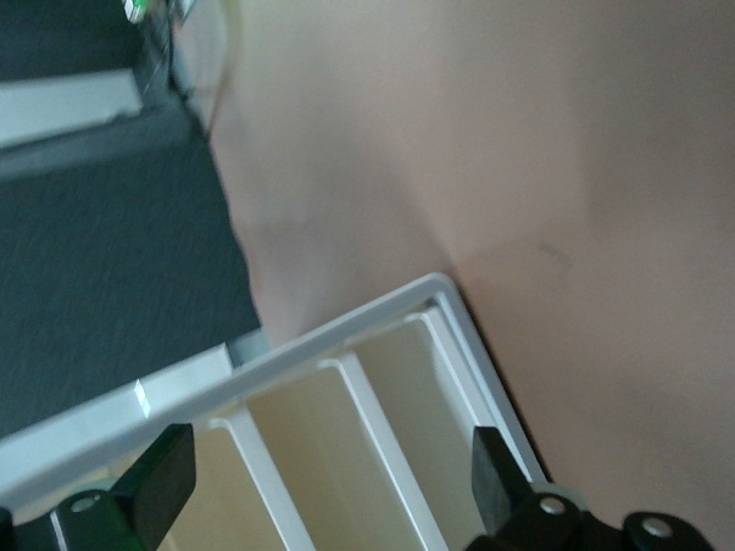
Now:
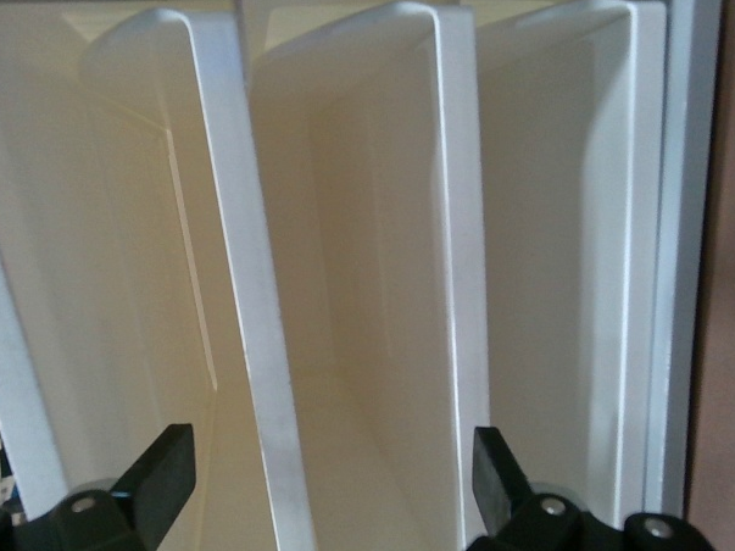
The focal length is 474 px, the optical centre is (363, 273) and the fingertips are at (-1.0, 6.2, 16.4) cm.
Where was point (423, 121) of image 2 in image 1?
[348, 406]
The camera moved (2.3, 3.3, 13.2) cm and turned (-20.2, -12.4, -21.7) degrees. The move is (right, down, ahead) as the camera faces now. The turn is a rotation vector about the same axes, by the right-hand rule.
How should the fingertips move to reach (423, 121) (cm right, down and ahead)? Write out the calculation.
Match in image 1: (348, 406)
Lens distortion: small
With the camera's turn undone = (348, 406) rotated by (20.2, 12.4, 21.7) degrees = (433, 244)
Shift in y = 244 - 121 = 123 px
Pixels from centre = 244 - 273 = -29 px
Depth = (focal length × move down - pixels from centre × move ahead) / shift = (474 × 3.3 - (-29) × 13.2) / 123 = (1564.2 - (-382.8)) / 123 = 1947 / 123 = 15.8 cm
Right of the camera = (x - centre x) × depth / focal length = (423 - 363) × 15.8 / 474 = 2.0 cm
Down from the camera = (y - centre y) × depth / focal length = (121 - 273) × 15.8 / 474 = -5.1 cm
From the fingertips = (right, down, depth) - fingertips = (2.0, -5.1, 15.8) - (-1.0, 6.2, 16.4) = (3.0, -11.3, -0.6) cm
Between the fingers? no
